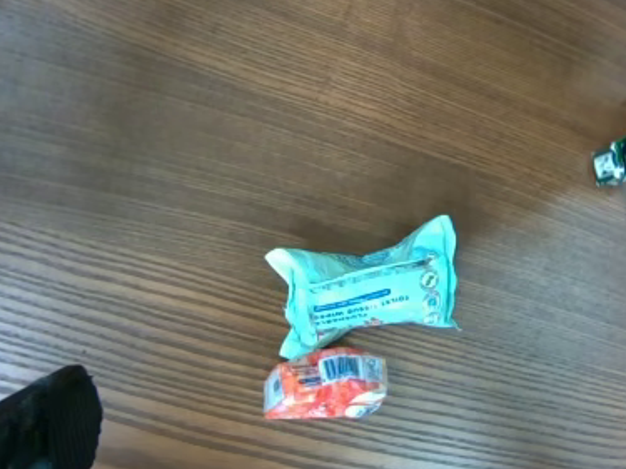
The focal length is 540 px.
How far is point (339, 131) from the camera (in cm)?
36.1
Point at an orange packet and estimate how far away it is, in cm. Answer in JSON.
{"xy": [329, 384], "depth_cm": 33.0}
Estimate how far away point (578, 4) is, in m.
0.401
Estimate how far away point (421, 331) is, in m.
0.394
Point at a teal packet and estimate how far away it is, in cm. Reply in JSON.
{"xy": [389, 286], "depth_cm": 33.6}
